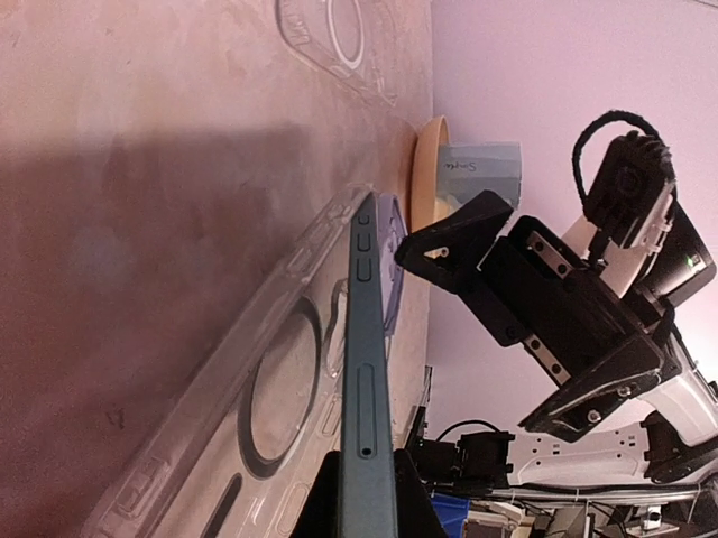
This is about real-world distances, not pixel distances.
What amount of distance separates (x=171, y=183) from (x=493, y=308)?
0.191m

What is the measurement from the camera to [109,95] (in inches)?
2.65

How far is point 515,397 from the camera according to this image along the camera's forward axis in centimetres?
68.6

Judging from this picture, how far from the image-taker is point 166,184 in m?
0.089

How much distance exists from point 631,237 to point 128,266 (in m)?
0.200

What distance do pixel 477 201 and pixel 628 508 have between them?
0.924m

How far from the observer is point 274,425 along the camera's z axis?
138mm

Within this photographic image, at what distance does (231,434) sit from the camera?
0.364ft

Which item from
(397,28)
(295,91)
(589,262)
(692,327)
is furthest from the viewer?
(692,327)

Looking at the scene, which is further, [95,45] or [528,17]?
[528,17]

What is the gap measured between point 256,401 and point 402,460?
60mm

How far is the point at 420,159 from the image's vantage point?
37.6cm

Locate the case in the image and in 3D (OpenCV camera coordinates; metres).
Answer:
(254, 420), at (-0.036, 0.051, 0.124)

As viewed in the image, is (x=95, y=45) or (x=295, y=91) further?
(x=295, y=91)

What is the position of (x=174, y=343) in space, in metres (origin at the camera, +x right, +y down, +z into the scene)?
(-0.049, 0.019, 0.096)

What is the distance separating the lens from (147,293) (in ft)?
0.282

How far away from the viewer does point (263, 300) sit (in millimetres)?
136

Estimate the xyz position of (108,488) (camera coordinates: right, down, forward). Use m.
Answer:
(-0.059, 0.051, 0.070)
